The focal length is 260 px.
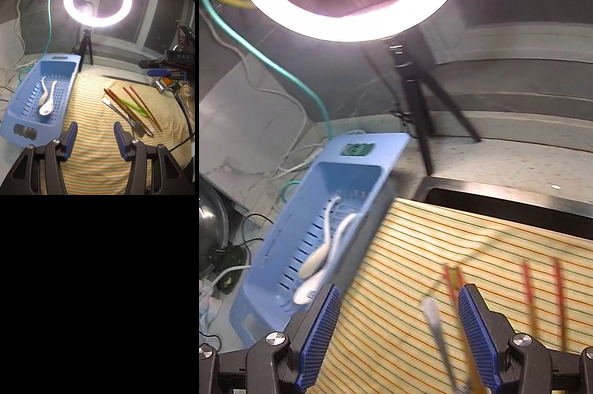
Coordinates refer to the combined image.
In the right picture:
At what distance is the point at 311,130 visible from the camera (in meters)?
0.680

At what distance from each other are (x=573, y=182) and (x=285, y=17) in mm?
436

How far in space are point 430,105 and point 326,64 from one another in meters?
0.228

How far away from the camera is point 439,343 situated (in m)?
0.228

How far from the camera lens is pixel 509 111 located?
0.356 meters

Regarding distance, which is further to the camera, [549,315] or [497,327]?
[549,315]

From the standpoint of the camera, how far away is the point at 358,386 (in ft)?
0.763

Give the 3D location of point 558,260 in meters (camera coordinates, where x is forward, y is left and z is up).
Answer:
(0.219, -0.165, -0.061)

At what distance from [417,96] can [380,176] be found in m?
0.129

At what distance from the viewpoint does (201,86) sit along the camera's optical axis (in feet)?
1.392

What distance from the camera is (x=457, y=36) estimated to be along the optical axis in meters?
0.407

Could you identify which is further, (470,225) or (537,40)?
(537,40)

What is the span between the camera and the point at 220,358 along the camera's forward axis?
0.060 m

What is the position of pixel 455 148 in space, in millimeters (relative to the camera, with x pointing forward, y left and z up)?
(436, -103, 85)

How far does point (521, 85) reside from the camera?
0.331 metres

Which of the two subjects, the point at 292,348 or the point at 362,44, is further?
the point at 362,44

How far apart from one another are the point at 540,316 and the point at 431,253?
144 mm
